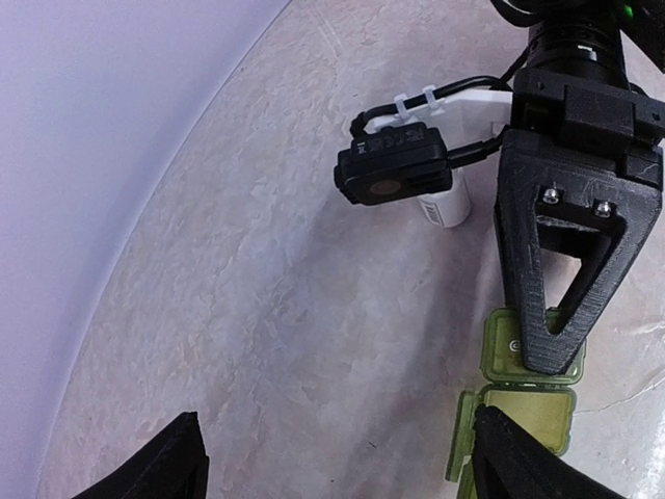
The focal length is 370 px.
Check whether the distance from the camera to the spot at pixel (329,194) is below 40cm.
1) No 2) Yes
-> 2)
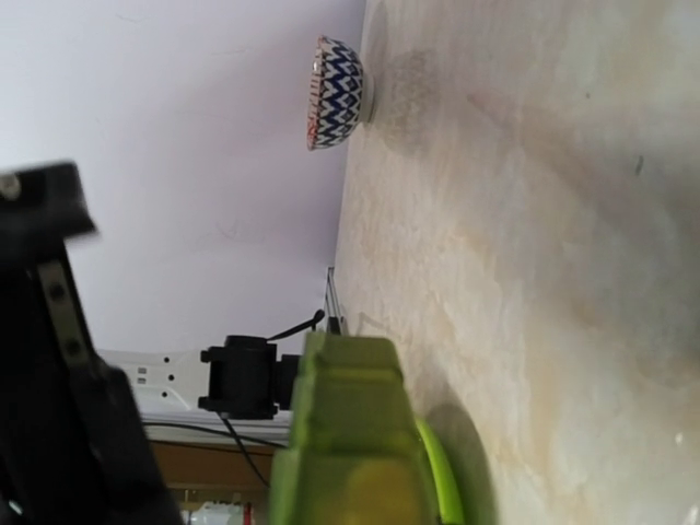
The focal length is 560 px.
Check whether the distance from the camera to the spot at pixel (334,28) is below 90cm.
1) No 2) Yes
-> 2)
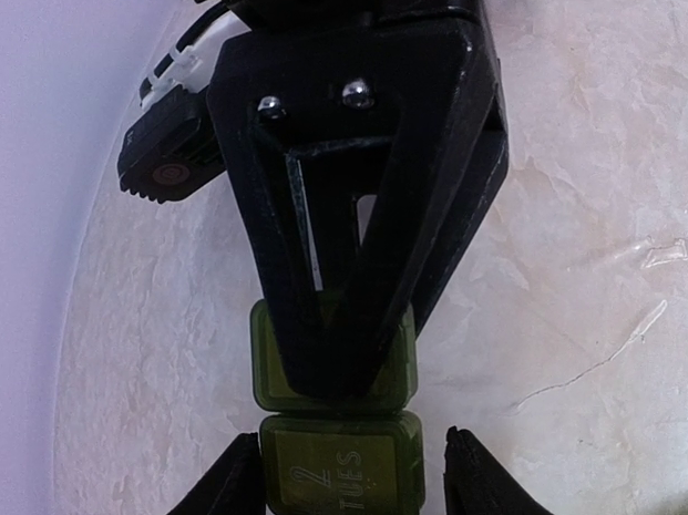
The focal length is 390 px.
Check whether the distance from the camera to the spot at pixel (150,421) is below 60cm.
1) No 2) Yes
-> 2)
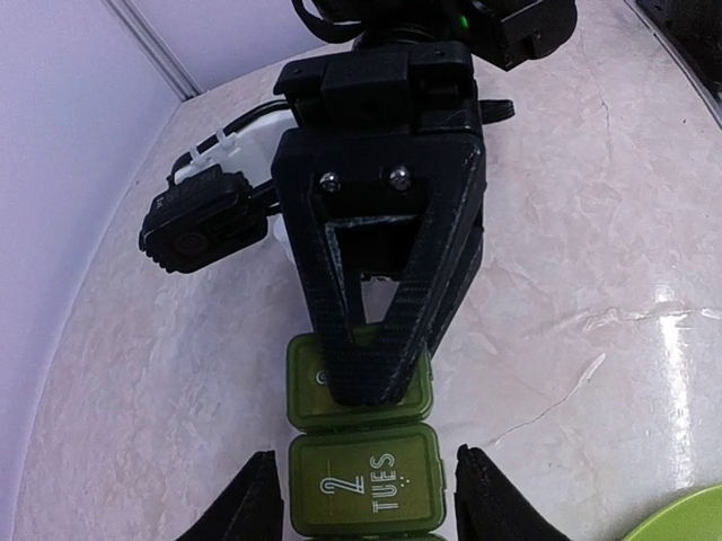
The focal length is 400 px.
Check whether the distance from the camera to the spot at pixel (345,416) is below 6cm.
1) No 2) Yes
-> 1)
